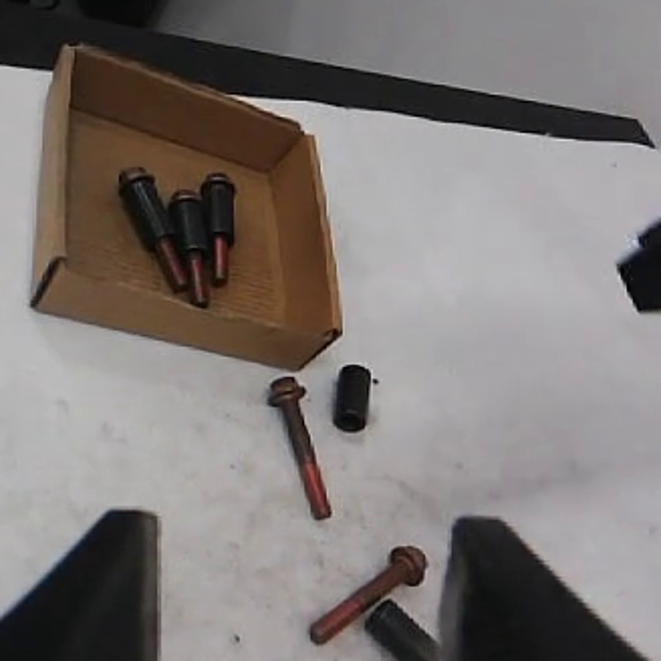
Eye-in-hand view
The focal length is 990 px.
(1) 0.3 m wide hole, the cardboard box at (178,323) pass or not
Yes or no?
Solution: yes
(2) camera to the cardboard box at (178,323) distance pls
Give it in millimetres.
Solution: The depth is 489 mm.
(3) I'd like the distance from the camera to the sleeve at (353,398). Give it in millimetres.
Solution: Looks like 524 mm.
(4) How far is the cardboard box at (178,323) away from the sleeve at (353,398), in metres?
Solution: Looks like 0.103 m.
